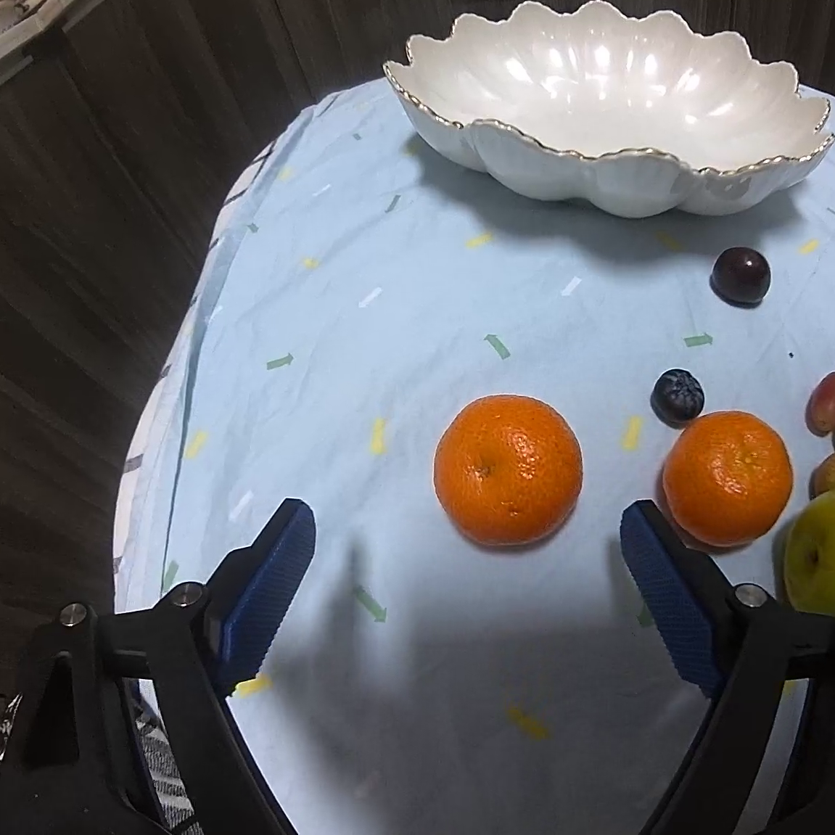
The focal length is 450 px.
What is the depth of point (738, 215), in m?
0.210
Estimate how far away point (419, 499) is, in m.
0.157
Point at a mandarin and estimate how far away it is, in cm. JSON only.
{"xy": [508, 469], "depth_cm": 12.5}
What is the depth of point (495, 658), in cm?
12.5
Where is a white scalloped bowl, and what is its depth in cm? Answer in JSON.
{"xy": [606, 109], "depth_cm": 27.7}
